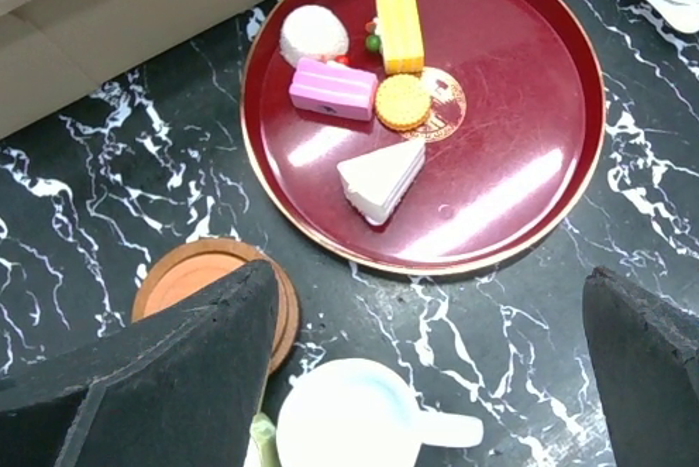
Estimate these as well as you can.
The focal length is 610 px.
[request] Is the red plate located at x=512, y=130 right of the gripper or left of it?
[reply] Should be right.
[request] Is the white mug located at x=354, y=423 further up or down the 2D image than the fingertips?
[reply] In the 2D image, the white mug located at x=354, y=423 appears further down.
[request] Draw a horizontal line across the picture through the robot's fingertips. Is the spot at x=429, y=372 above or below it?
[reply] The spot at x=429, y=372 appears below the robot's fingertips in the picture.
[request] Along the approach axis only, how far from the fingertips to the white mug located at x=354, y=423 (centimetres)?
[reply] The white mug located at x=354, y=423 is 5.1cm ahead.
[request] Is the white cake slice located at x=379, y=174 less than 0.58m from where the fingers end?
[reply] Yes
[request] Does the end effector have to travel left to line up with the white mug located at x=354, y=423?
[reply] Yes
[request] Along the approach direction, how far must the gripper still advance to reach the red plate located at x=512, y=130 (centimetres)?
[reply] 29.9cm.
